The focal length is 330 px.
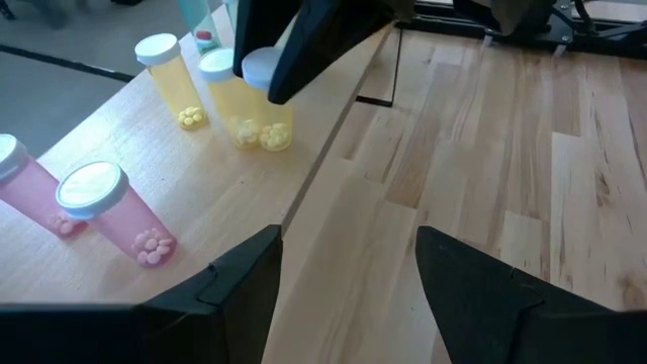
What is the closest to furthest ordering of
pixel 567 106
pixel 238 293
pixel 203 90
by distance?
pixel 238 293 < pixel 203 90 < pixel 567 106

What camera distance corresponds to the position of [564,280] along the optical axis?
0.301m

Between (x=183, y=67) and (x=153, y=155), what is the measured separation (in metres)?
0.065

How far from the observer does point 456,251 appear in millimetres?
86

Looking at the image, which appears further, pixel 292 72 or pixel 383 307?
pixel 383 307

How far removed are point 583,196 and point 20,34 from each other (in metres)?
3.575

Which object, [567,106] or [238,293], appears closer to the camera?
[238,293]

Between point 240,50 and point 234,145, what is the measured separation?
0.080 m

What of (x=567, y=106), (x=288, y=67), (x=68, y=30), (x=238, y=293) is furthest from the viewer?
(x=68, y=30)

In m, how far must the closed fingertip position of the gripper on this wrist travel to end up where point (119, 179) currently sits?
0.104

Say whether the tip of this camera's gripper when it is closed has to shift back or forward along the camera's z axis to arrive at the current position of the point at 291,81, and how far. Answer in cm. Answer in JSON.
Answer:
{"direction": "forward", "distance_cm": 4.4}

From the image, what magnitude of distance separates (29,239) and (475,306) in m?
0.244

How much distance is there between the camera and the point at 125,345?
0.035m

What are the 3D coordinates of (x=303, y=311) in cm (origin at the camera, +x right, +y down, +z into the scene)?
(-2.0, 11.8, 30.3)

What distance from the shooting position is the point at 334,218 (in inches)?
14.23

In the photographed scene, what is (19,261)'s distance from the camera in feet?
0.609

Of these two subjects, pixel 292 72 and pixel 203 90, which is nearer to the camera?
pixel 292 72

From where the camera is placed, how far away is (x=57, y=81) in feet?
6.803

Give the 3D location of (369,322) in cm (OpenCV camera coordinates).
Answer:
(3.9, 12.3, 29.3)

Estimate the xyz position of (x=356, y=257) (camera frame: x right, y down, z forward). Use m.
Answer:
(0.031, 0.073, 0.332)

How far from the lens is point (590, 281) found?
299 mm

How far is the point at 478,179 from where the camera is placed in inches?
14.88

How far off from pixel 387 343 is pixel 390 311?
27 millimetres

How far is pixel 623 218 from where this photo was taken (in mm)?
334

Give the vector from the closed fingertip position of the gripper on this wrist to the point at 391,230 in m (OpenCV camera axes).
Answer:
(0.060, 0.029, 0.238)

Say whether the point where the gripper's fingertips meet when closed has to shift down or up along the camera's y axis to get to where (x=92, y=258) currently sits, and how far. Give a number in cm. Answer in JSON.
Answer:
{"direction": "down", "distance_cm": 2.3}
